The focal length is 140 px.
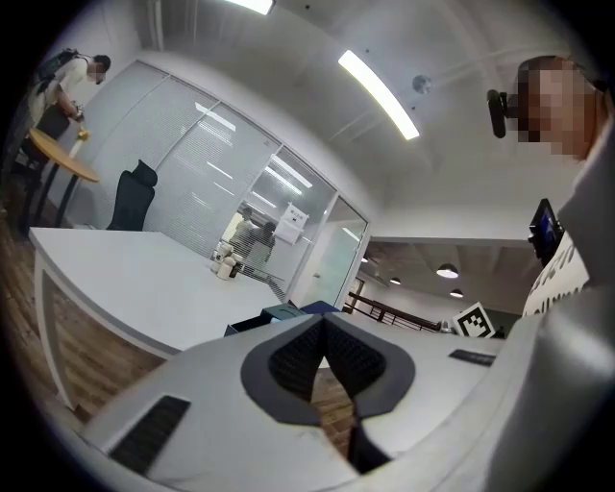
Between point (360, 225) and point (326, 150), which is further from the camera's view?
point (360, 225)

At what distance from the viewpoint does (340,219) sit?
238.2 centimetres

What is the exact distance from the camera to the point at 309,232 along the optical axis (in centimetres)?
204.4

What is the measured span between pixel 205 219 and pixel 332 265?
1.896m

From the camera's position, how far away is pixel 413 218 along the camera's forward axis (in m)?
2.253

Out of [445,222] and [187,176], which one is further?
[445,222]

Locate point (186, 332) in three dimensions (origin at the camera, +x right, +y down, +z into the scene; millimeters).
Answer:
(-300, 209, 252)

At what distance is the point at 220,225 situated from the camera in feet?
4.755

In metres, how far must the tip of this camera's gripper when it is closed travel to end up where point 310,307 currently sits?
1.254

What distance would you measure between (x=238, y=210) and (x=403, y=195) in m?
2.964

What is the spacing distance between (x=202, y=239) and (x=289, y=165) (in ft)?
4.673

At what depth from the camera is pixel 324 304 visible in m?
1.259

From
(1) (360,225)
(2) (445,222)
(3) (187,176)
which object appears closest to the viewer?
(3) (187,176)

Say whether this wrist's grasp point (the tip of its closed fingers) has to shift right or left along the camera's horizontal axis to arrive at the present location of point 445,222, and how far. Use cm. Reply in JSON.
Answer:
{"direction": "right", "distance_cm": 207.2}

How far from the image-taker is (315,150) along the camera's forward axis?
2007 millimetres

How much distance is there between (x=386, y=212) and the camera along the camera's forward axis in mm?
2789

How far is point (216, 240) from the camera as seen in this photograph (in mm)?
1439

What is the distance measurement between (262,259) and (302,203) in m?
0.921

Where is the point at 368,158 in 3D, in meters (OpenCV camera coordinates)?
(1.142, -1.764, 2.572)

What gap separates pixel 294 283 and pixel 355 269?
3.928ft

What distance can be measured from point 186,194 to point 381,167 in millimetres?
3460

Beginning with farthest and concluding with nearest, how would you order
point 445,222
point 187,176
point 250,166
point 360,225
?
point 360,225
point 445,222
point 250,166
point 187,176

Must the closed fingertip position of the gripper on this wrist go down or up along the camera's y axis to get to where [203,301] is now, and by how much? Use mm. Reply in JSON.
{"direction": "down", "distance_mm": 148}

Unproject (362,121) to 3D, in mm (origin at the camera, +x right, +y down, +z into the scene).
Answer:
(820, -2002, 1857)

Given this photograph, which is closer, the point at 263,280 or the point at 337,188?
the point at 263,280

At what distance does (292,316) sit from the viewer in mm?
566

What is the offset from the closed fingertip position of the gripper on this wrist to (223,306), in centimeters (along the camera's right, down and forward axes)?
(-34.9, 18.2, 37.4)
